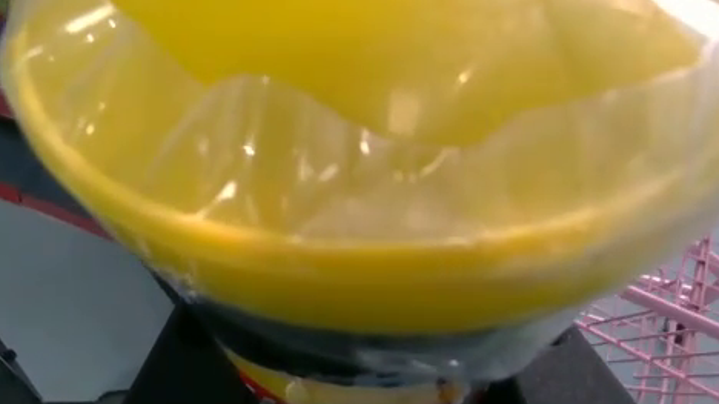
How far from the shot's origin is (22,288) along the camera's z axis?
1.095 metres

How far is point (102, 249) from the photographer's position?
3.698 feet

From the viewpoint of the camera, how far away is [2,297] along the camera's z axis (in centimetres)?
108.8

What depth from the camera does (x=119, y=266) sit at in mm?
1110

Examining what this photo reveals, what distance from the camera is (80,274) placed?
43.42 inches

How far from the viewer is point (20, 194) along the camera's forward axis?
1.134 m

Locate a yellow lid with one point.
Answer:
(390,135)

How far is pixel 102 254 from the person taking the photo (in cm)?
112.1
